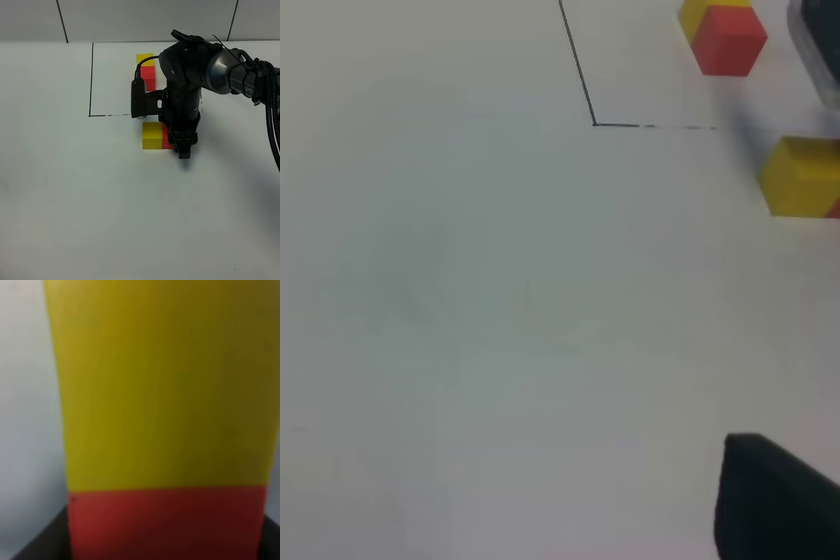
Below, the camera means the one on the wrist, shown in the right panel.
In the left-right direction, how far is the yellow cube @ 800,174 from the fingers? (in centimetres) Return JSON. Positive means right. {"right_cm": 21.8}
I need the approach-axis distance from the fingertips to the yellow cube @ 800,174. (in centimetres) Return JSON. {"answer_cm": 36.5}
